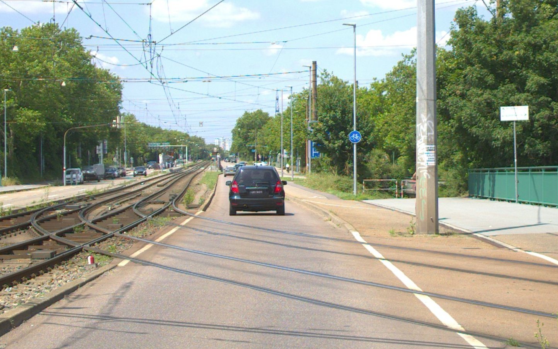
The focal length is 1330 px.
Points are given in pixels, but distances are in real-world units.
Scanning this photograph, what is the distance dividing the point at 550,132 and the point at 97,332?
43.6 meters

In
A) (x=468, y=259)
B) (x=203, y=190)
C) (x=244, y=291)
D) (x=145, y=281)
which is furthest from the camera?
(x=203, y=190)

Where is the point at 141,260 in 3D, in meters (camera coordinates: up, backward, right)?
(-1.38, -21.46, -2.23)

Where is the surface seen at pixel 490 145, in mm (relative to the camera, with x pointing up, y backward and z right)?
(1313, -59090, 9429)

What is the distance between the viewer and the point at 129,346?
11.4 m

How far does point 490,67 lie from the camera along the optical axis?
54833mm

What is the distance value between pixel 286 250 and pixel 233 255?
4.05ft

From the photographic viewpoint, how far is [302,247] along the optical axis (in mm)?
24568

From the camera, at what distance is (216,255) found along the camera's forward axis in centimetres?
2245

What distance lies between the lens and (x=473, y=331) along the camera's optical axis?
41.1ft

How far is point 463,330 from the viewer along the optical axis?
12.6m

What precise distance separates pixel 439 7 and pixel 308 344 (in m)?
18.0

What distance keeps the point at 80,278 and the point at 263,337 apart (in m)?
7.61

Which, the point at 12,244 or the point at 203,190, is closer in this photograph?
the point at 12,244

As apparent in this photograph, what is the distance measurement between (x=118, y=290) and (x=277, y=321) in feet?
11.7

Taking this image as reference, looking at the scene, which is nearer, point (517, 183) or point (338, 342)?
point (338, 342)

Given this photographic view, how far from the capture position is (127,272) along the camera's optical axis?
18970mm

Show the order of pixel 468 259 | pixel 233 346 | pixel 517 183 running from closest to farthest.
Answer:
pixel 233 346, pixel 468 259, pixel 517 183

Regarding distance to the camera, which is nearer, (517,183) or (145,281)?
(145,281)

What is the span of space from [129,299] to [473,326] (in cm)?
427

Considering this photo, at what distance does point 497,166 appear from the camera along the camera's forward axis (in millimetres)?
62512

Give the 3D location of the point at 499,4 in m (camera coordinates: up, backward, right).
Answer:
(7.09, -55.60, 9.26)

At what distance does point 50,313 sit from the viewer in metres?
13.7
